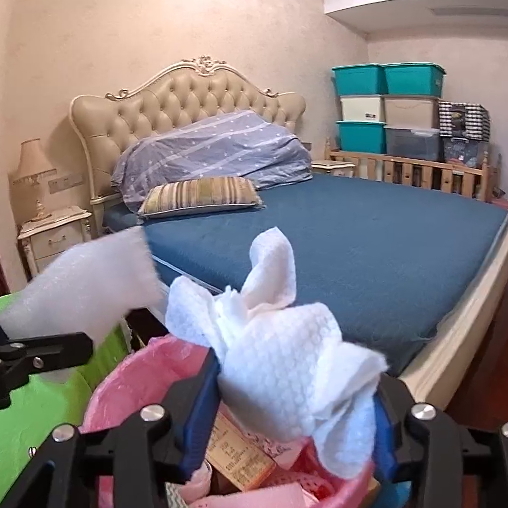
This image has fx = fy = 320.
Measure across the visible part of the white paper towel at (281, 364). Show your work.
Physical size ≈ 4.9 cm
Edges: (229, 408), (335, 320)
Size in the image = √((335 - 229)² + (408 - 320)²) = 138 px
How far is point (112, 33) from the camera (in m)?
1.465
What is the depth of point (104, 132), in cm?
163.6
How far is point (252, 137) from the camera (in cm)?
187.6
